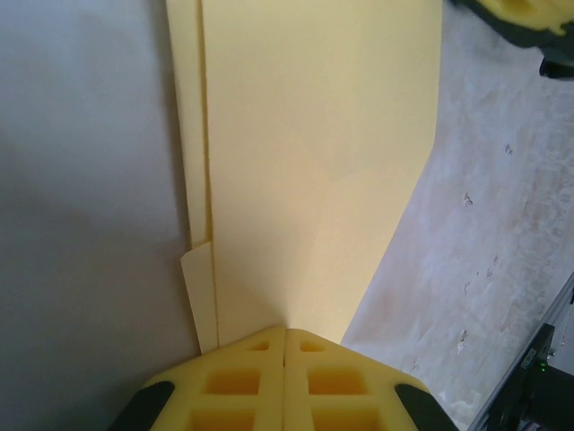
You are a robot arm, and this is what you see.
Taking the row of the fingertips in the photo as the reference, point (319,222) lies above it.
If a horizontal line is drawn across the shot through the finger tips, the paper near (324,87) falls above it.
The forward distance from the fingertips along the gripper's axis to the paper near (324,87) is 0.8 in.
